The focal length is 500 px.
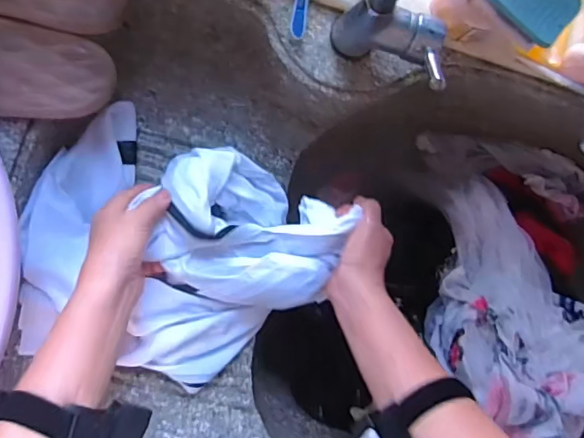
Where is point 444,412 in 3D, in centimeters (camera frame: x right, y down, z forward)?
(11.8, 14.9, 41.5)

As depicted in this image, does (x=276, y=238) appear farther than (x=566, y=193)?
No

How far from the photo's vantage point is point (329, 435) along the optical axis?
0.669 m

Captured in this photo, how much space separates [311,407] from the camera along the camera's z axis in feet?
2.264

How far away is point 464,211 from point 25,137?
1.853ft

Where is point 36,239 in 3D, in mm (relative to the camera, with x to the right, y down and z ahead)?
(-264, 21, 512)

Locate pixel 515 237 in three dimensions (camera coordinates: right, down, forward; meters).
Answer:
(0.304, 0.023, 0.708)

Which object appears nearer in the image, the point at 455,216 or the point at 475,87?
the point at 475,87

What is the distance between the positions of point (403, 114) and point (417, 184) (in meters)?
0.104

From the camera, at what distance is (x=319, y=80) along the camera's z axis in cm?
54.8

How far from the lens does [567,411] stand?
66.2 cm

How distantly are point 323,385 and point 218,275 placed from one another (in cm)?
27.4

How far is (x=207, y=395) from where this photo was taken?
1.818 feet

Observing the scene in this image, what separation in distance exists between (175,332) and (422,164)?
41.9 centimetres

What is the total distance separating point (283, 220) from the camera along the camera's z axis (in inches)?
24.11

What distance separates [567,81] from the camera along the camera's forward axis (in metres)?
0.566

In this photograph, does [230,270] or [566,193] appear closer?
[230,270]

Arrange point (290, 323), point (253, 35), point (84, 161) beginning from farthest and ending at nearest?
point (290, 323) → point (253, 35) → point (84, 161)

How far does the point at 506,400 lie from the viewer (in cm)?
64.2

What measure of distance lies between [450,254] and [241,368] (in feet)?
1.102

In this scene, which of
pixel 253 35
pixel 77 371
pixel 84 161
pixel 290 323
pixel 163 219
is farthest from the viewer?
pixel 290 323

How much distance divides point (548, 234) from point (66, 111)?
63.0 centimetres

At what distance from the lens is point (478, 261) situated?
0.715m
